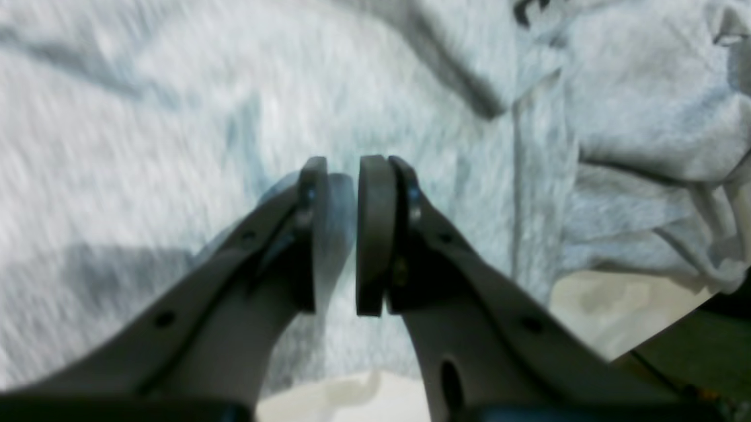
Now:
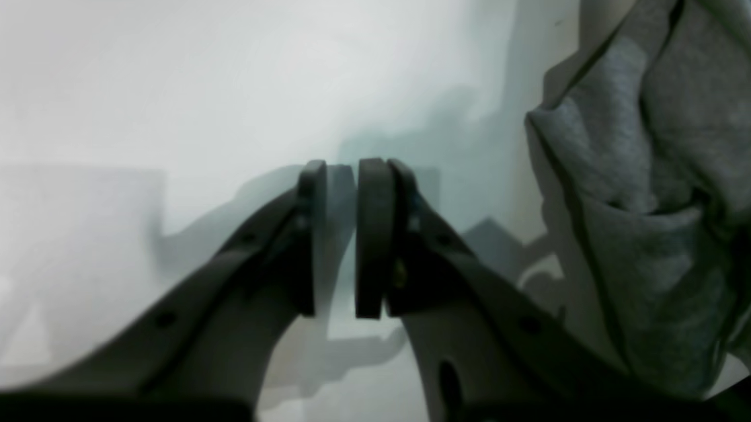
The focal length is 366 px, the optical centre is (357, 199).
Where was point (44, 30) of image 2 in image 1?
out of view
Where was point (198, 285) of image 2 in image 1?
on the gripper
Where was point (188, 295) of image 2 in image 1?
on the gripper
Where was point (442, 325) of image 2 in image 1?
on the gripper
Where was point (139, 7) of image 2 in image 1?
out of view
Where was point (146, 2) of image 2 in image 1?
out of view
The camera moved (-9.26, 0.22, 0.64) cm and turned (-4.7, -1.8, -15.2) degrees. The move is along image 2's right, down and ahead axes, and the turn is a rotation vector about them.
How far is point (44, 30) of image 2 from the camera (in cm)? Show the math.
Same point in image 1: out of view, so can't triangulate
Depth by eye ≈ 11.1 cm
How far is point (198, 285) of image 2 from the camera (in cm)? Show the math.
Same point in image 1: it moves with the camera, so can't triangulate
Depth by eye ≈ 7.0 cm
